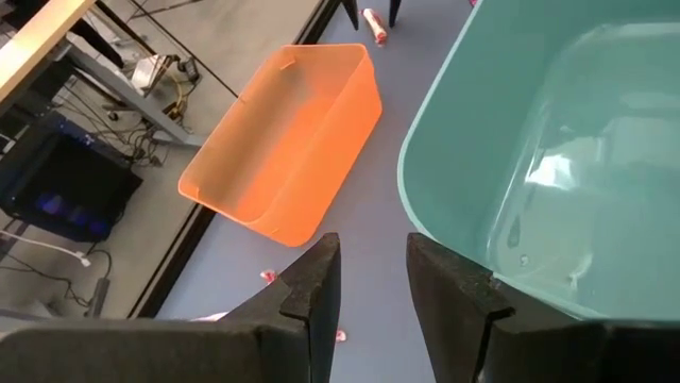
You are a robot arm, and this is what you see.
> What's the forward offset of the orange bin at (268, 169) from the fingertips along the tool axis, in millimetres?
256 mm.
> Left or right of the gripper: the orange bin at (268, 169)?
Left.
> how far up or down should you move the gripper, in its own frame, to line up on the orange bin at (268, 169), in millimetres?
Down by 44 mm.
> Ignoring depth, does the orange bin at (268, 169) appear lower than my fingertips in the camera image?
No.
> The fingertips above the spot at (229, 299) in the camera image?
Yes.
